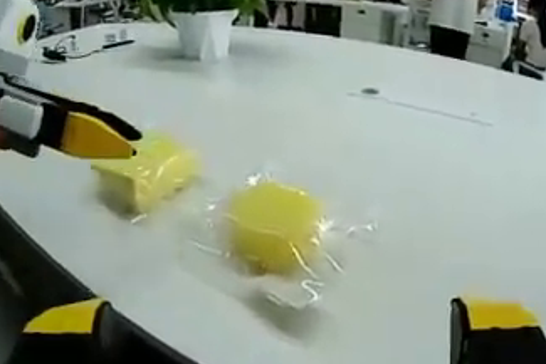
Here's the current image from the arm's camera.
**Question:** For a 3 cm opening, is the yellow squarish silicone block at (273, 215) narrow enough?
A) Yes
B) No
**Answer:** B

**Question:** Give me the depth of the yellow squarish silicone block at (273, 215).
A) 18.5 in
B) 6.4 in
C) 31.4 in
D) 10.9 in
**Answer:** D

